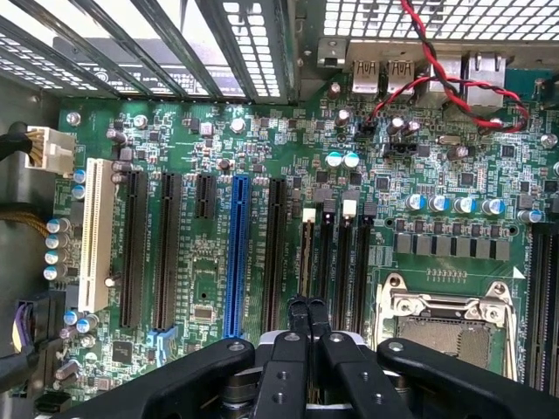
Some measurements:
The spot at pixel (407, 195) and the motherboard at pixel (263, 218) sit about 8.1 centimetres from each other.
Measured from the camera, the spot at pixel (278, 139) is 19.6 centimetres away.
The distance between the lens and the spot at pixel (407, 195) is 19.0 centimetres.
In the real scene, the spot at pixel (38, 114) and the spot at pixel (459, 120) are separated by 23.9 centimetres, point to point.
From where the picture was taken, the motherboard at pixel (263, 218) is about 19.6 centimetres away.
